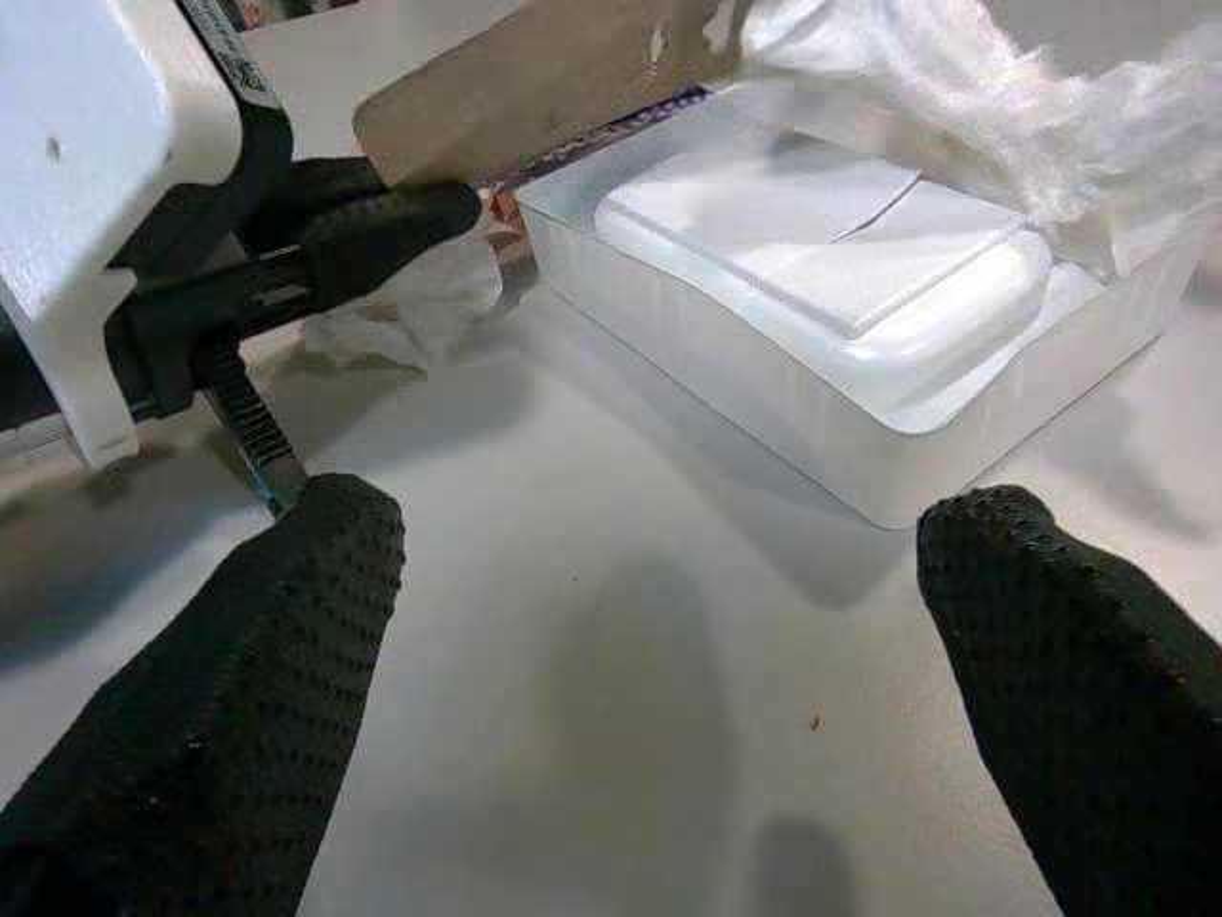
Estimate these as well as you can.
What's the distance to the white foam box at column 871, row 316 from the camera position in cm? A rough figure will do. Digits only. 15
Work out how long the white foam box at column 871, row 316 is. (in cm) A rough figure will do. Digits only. 15
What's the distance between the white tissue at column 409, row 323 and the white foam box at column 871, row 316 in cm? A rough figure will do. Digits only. 13
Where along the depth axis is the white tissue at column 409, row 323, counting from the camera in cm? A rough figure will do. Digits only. 22
